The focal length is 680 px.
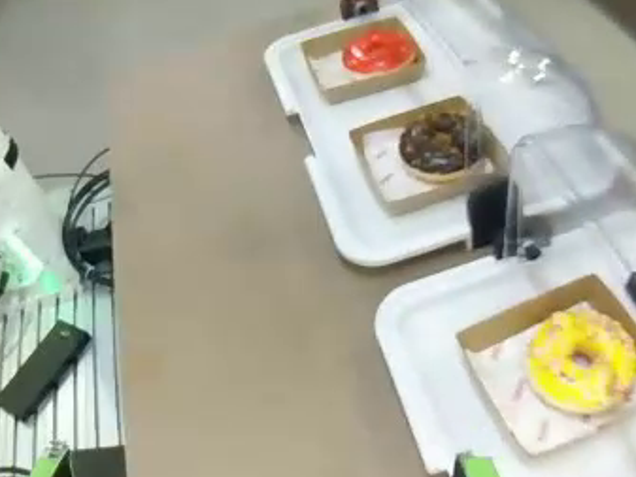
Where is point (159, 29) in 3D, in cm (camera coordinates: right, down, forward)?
(-66.8, -91.8, 282.3)

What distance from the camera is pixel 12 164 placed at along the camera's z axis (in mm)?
880

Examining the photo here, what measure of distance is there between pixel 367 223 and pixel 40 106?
2.294 meters

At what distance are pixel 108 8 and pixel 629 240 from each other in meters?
3.153

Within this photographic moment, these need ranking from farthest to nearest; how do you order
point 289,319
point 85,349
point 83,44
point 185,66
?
1. point 83,44
2. point 185,66
3. point 85,349
4. point 289,319

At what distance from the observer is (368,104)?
0.846 metres

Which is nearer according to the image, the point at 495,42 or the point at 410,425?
the point at 410,425

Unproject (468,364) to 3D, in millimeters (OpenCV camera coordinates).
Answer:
(129, 105, 565)

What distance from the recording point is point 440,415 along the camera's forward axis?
0.547m

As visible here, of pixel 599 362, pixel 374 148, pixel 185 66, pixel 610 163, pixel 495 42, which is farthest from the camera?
pixel 185 66

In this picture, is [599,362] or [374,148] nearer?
[599,362]

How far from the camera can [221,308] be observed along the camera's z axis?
2.235 ft

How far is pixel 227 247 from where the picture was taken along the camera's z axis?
2.418ft

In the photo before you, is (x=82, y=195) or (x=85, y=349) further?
(x=82, y=195)

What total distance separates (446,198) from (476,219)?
79 millimetres

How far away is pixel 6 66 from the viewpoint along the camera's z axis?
2.953 metres

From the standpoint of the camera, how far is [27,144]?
242.4 centimetres

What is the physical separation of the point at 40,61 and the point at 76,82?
15.46 inches

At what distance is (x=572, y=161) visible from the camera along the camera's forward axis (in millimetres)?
471

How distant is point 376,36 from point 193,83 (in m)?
0.277

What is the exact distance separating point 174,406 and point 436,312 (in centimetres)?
25.7

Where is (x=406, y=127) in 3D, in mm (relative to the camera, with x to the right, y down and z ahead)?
(100, -124, 754)

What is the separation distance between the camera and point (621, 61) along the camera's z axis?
220.8cm
